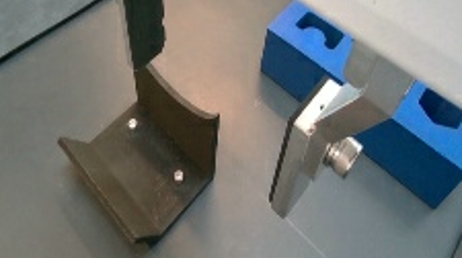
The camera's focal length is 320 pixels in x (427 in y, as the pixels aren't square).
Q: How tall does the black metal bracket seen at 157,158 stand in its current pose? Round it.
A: approximately 6 centimeters
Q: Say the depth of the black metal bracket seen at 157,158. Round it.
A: approximately 35 centimeters
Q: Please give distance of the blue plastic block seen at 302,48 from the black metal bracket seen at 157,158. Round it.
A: approximately 19 centimeters
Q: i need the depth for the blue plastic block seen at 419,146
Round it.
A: approximately 31 centimeters
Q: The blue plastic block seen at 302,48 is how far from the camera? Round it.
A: approximately 36 centimeters
